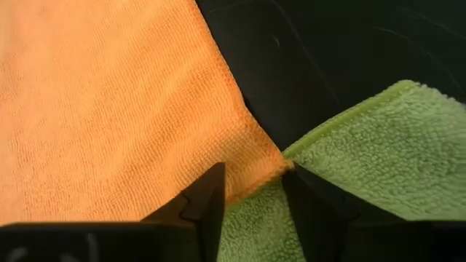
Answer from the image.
Q1. Find the offset of the green towel located at (378, 152) from the fingertip point, expressed in the gripper frame.
A1. right 50 millimeters, up 15 millimeters, back 8 millimeters

